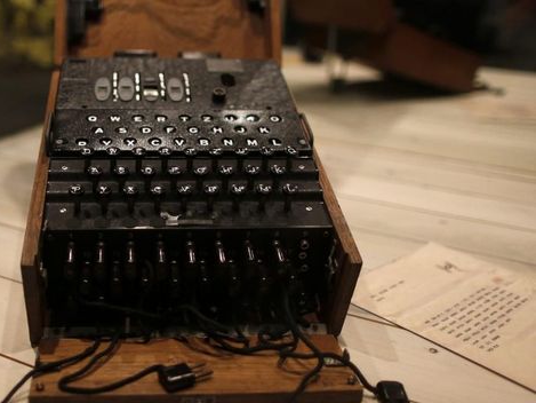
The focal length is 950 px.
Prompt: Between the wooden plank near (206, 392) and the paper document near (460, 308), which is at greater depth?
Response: the paper document

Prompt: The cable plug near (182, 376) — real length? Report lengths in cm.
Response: 4.2 cm

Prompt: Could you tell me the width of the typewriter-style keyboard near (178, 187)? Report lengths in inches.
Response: 9.5 in

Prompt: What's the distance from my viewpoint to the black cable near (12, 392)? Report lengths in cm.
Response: 75.1 cm

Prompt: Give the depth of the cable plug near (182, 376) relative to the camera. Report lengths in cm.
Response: 74.6 cm

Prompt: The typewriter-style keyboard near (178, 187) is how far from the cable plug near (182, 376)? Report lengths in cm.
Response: 17.2 cm

